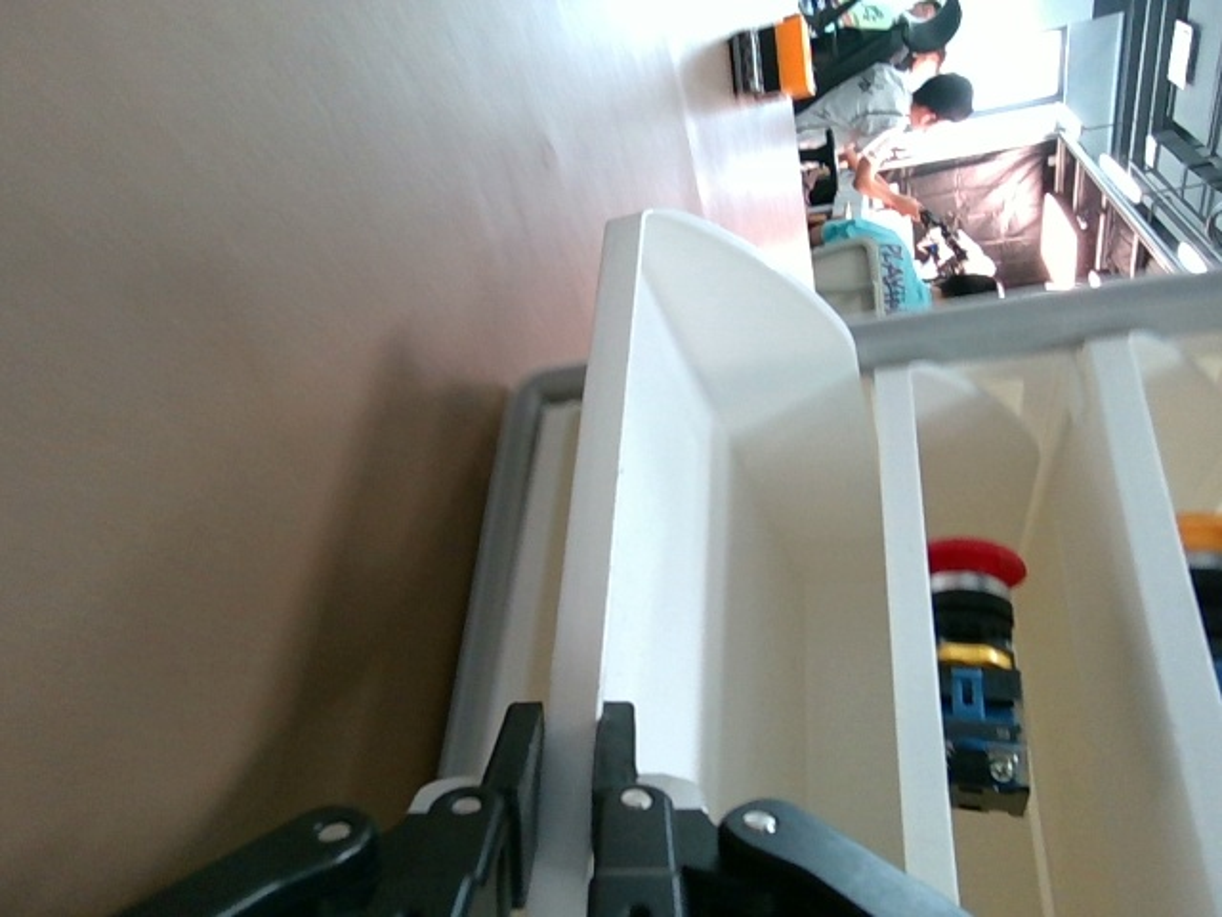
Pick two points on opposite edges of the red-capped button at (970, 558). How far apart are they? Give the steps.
Actual span ≈ 3.0 cm
Edges: (927, 550), (1025, 568)
Span in the image = √((1025 - 927)² + (568 - 550)²) = 100 px
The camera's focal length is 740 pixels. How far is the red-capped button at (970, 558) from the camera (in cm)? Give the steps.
Distance from the camera = focal length × actual span / span in the image = 740 × 3.0 / 100 = 22.2 cm
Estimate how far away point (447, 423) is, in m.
0.27
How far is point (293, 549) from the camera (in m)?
0.20
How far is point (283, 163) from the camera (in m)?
0.20
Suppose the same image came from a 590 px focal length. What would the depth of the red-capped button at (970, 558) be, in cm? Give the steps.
Distance from the camera = focal length × actual span / span in the image = 590 × 3.0 / 100 = 17.7 cm
